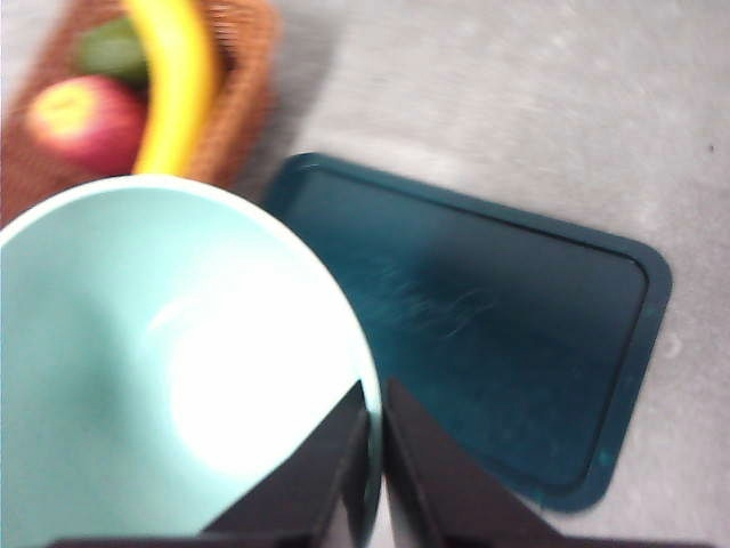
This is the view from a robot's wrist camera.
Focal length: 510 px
Between the point at (x=403, y=473) and the point at (x=586, y=59), how much farther out is the latter?
A) 26 cm B) 16 cm
A
Between the point at (x=423, y=438) and the point at (x=597, y=273), how much farther out is the latter?
A) 98 cm B) 10 cm C) 21 cm D) 46 cm
C
Report the depth value at the point at (x=603, y=119).
A) 18 cm B) 5 cm C) 10 cm D) 34 cm
D
How far off is the point at (x=640, y=83) from whoever took this picture?
A) 63 cm B) 18 cm C) 34 cm D) 117 cm
C
How far back from the lens is the point at (x=616, y=125)?
A) 33 cm B) 75 cm C) 113 cm D) 50 cm
A
The point at (x=423, y=438) to the point at (x=616, y=125), how far?
A) 15 cm B) 22 cm C) 31 cm D) 11 cm
C
